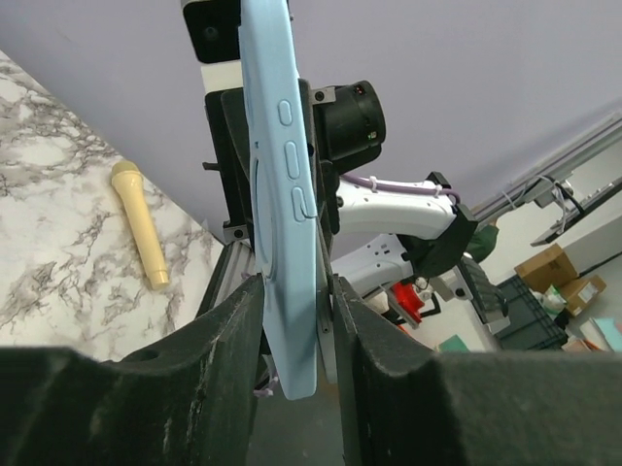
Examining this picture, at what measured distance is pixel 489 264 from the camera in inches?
107.05

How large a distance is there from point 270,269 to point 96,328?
0.426 m

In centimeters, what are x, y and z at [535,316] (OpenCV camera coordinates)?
(141.9, 50.7, 240.7)

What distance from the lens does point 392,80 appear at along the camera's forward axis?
27.06 inches

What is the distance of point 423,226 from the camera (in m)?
0.466

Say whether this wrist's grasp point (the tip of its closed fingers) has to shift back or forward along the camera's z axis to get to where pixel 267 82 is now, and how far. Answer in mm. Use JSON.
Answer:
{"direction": "back", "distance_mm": 39}

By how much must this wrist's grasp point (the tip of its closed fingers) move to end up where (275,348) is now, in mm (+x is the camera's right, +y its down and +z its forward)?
(-10, 27, 10)

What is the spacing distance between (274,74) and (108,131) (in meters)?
0.754

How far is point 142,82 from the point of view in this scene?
2.269ft

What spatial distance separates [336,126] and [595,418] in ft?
0.961

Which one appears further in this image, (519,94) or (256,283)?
(519,94)

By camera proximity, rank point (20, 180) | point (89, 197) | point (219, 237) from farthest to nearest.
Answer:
point (219, 237) > point (89, 197) > point (20, 180)

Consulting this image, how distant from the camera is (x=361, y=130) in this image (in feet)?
1.019

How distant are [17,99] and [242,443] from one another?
0.712 meters

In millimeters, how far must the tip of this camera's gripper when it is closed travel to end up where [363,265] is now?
414

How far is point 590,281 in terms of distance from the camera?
2.550m

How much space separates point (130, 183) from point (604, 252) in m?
3.110

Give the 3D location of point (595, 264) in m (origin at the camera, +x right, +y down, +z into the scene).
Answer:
(2.023, 0.193, 2.703)

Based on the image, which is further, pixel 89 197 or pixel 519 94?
pixel 519 94

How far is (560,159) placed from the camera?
2.421 ft

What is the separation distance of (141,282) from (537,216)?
263.3cm

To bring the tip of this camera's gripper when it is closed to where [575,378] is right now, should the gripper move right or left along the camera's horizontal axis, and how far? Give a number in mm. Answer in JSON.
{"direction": "right", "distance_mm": 29}

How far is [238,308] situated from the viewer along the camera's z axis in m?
0.108

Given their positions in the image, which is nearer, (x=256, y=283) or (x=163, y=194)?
(x=256, y=283)

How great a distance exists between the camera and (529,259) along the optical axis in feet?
8.825

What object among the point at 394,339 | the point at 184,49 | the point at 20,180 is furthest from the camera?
the point at 184,49

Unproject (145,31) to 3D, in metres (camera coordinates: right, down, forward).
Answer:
(-0.290, -0.355, 0.649)
